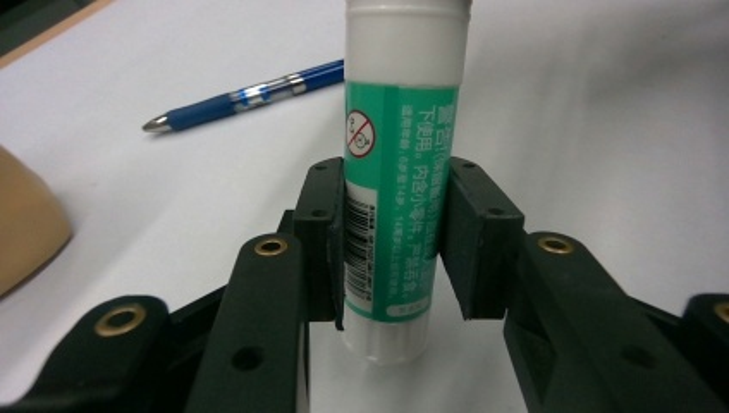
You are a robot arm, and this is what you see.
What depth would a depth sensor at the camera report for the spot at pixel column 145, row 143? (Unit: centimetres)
21.7 cm
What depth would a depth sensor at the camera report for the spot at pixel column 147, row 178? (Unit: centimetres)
19.8 cm
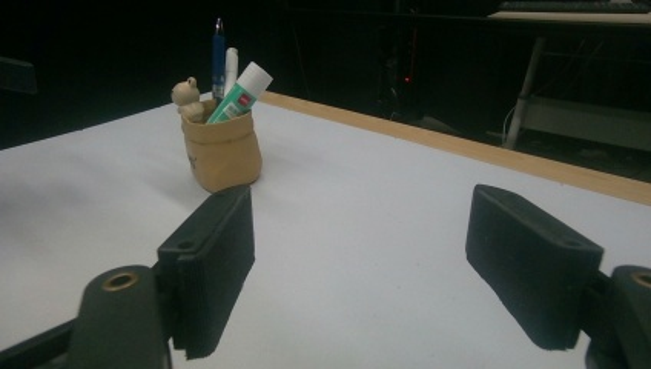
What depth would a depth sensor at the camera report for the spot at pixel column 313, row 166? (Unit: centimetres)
39.2 cm
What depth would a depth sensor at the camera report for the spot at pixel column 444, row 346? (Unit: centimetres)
19.8 cm
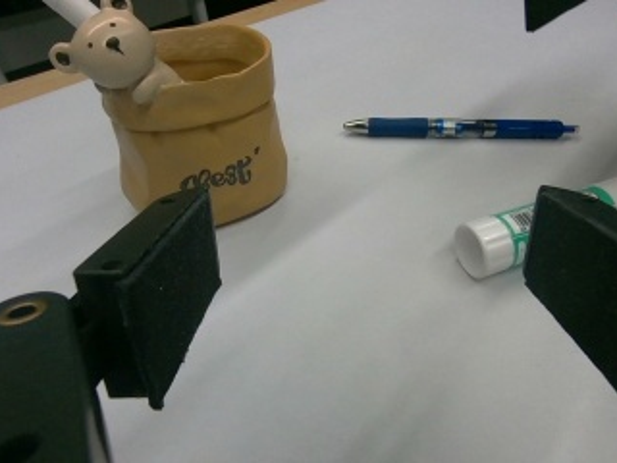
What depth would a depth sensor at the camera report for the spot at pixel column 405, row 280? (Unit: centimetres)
18.7 cm
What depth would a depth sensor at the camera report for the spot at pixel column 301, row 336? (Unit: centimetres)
17.1 cm
